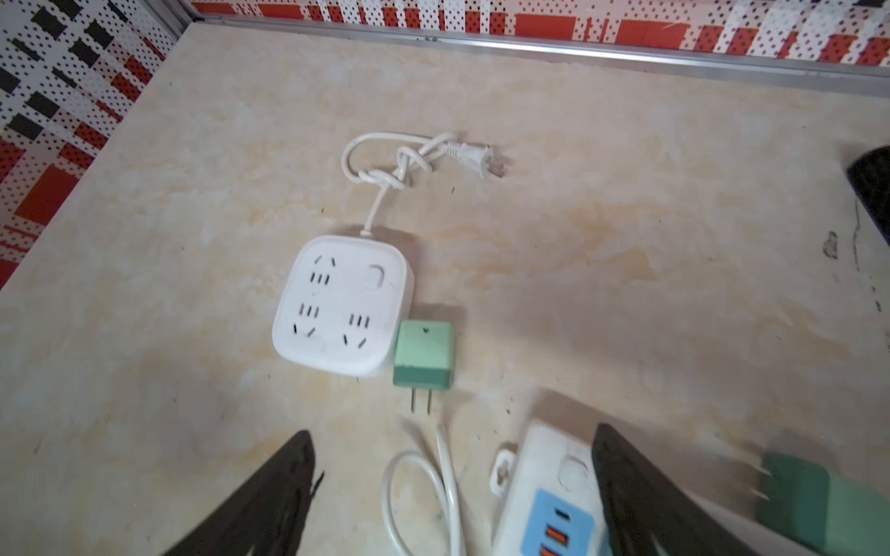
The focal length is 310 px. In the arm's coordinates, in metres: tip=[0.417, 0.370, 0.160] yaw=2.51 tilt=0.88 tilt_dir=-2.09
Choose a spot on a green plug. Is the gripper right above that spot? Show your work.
Green plug: pixel (423, 353)
Where the gripper would land: (473, 427)
Gap right in the image ~ -0.032 m
Gap up in the image ~ 0.046 m
Image right, in the arm's axes = (cos(yaw), sin(yaw)) = (cos(2.51), sin(2.51)) = (-0.807, 0.590)
Image up, in the arm's axes = (-sin(yaw), cos(yaw)) = (-0.590, -0.807)
Move = gap right * image right + gap up * image up = -0.032 * (-0.807, 0.590) + 0.046 * (-0.590, -0.807) = (-0.001, -0.056) m
Target = tip + move = (0.417, 0.370) + (-0.001, -0.056) = (0.416, 0.314) m
Distance to move = sqrt((-0.001)**2 + (-0.056)**2) = 0.056 m
Lined up (within 0.02 m)? 0.056 >= 0.02, so no
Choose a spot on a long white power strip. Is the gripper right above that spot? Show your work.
Long white power strip: pixel (543, 485)
Where the gripper would land: (473, 427)
Gap right in the image ~ 0.043 m
Gap up in the image ~ -0.028 m
Image right, in the arm's axes = (cos(yaw), sin(yaw)) = (cos(2.51), sin(2.51)) = (-0.807, 0.590)
Image up, in the arm's axes = (-sin(yaw), cos(yaw)) = (-0.590, -0.807)
Move = gap right * image right + gap up * image up = 0.043 * (-0.807, 0.590) + (-0.028) * (-0.590, -0.807) = (-0.018, 0.048) m
Target = tip + move = (0.417, 0.370) + (-0.018, 0.048) = (0.399, 0.418) m
Distance to move = sqrt((-0.018)**2 + 0.048**2) = 0.051 m
Lined up (within 0.02 m)? 0.051 >= 0.02, so no
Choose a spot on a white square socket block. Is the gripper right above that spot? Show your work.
White square socket block: pixel (342, 304)
Where the gripper would land: (473, 427)
Gap right in the image ~ -0.095 m
Gap up in the image ~ 0.081 m
Image right, in the arm's axes = (cos(yaw), sin(yaw)) = (cos(2.51), sin(2.51)) = (-0.807, 0.590)
Image up, in the arm's axes = (-sin(yaw), cos(yaw)) = (-0.590, -0.807)
Move = gap right * image right + gap up * image up = -0.095 * (-0.807, 0.590) + 0.081 * (-0.590, -0.807) = (0.029, -0.121) m
Target = tip + move = (0.417, 0.370) + (0.029, -0.121) = (0.446, 0.249) m
Distance to move = sqrt(0.029**2 + (-0.121)**2) = 0.124 m
Lined up (within 0.02 m)? 0.124 >= 0.02, so no
